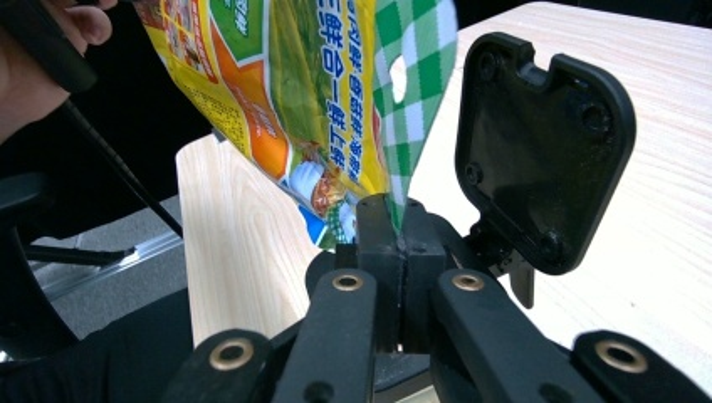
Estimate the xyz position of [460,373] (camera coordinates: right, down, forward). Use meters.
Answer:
(0.019, 0.032, 0.067)

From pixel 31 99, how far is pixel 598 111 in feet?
1.076

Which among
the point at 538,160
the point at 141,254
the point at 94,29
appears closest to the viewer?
the point at 538,160

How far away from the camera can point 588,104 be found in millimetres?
97

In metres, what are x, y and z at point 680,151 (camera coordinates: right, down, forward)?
(0.253, -0.038, 0.282)

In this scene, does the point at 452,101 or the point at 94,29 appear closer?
the point at 94,29

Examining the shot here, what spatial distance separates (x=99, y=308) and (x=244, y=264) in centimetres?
115.0

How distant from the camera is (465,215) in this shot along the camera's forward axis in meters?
0.284

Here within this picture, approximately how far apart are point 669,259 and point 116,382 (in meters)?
0.436

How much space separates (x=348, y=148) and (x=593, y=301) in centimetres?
18.3

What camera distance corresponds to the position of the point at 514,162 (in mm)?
134

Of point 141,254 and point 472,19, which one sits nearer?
point 141,254

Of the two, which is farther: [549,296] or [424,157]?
[424,157]

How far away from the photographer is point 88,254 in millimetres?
1227

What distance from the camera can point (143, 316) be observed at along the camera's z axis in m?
0.382

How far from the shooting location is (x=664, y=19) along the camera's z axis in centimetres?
118.9

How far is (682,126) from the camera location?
0.987 ft

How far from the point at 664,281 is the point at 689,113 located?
0.622ft

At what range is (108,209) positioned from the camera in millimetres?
1306

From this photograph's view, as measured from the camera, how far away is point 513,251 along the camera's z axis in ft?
0.485

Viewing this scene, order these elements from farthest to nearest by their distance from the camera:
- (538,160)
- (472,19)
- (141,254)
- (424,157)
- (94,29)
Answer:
(472,19) > (141,254) > (424,157) > (94,29) > (538,160)

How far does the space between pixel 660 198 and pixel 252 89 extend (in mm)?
280

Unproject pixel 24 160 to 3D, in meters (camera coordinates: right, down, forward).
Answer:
(-1.011, -0.124, 1.107)
